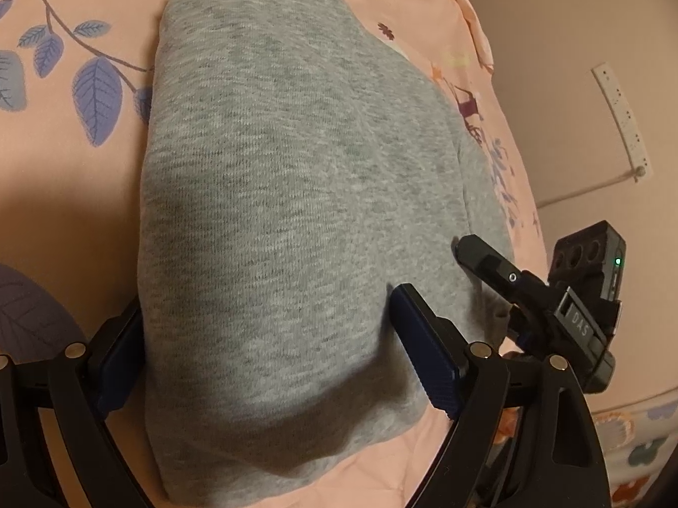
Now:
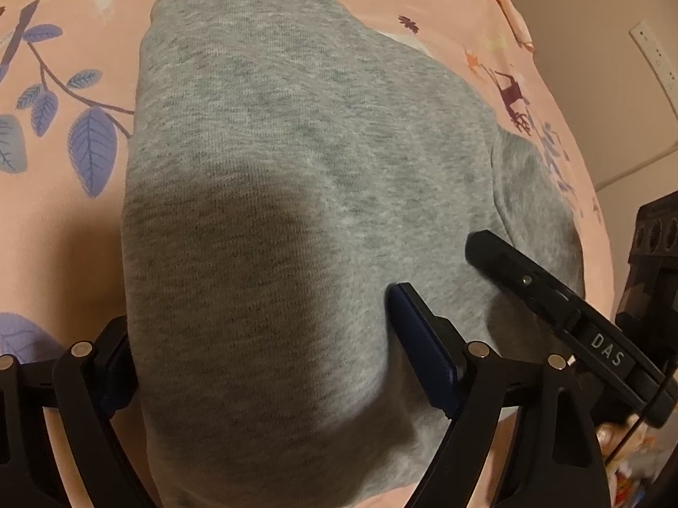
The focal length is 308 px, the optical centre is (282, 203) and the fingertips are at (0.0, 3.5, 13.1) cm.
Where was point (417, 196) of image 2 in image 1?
[404, 173]
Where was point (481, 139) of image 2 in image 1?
[449, 138]
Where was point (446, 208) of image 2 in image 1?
[428, 186]
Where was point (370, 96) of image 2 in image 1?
[369, 83]
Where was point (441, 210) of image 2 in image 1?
[424, 187]
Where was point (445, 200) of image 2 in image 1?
[428, 179]
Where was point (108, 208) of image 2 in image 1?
[112, 158]
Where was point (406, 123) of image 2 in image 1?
[394, 111]
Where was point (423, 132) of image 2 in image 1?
[405, 123]
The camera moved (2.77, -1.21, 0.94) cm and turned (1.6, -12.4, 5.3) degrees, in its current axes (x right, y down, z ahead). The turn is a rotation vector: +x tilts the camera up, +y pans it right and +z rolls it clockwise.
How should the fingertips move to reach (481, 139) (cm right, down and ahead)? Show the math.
Same point in image 1: (449, 138)
Lens distortion: too large to triangulate
Depth ≈ 14.3 cm
Right of the camera ≈ 11.1 cm
Down from the camera ≈ -3.6 cm
Offset = (right, down, depth) - fingertips = (11.1, -3.6, 14.3) - (0.0, 3.5, 13.1) = (11.1, -7.1, 1.2) cm
Between the fingers? no
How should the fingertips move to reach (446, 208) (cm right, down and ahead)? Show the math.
Same point in image 1: (428, 186)
Lens distortion: too large to triangulate
Depth ≈ 12.6 cm
Right of the camera ≈ 7.5 cm
Down from the camera ≈ 0.2 cm
Offset = (right, down, depth) - fingertips = (7.5, 0.2, 12.6) - (0.0, 3.5, 13.1) = (7.5, -3.3, -0.5) cm
Between the fingers? no
